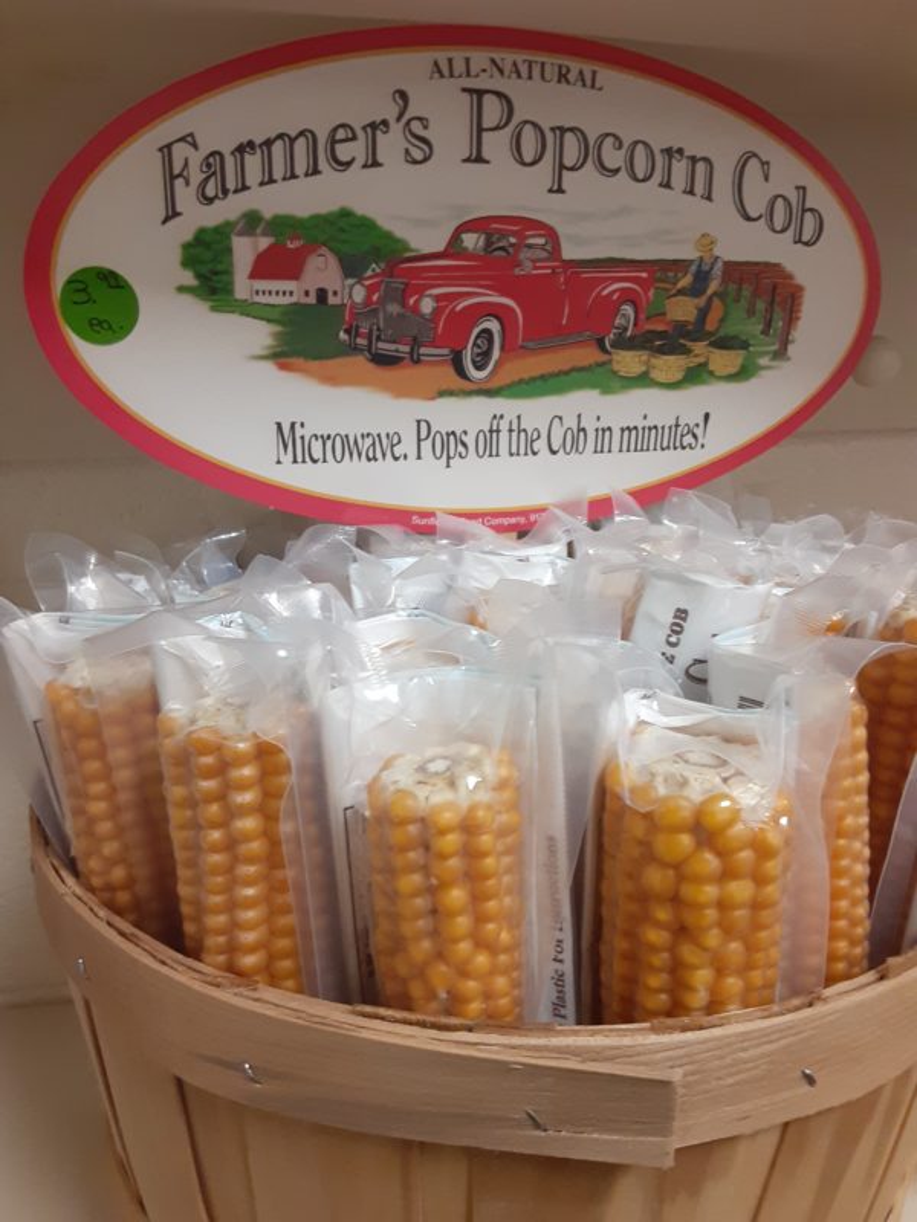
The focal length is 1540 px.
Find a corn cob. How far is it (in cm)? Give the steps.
Position in the image: (847, 848)
Edges: (844, 979), (853, 695)
Span in the image = sqrt((853 - 844)^2 + (979 - 695)^2) = 284 px
Physical span: about 7.3 cm
Distance = focal length * physical span / span in the image = 1540 * 7.3 / 284 = 39.6 cm
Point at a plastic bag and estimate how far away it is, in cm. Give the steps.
Position in the image: (249, 805)
Edges: (228, 640), (274, 986)
Span in the image = sqrt((274 - 228)^2 + (986 - 640)^2) = 349 px
Physical span: about 8.9 cm
Distance = focal length * physical span / span in the image = 1540 * 8.9 / 349 = 39.3 cm
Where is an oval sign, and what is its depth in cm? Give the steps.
Position in the image: (448, 277)
Edges: (26, 271), (876, 277)
Span in the image = sqrt((876 - 26)^2 + (277 - 271)^2) = 850 px
Physical span: about 26.6 cm
Distance = focal length * physical span / span in the image = 1540 * 26.6 / 850 = 48.2 cm
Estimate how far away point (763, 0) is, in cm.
44.4
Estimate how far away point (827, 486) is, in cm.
57.9
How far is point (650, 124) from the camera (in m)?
0.483
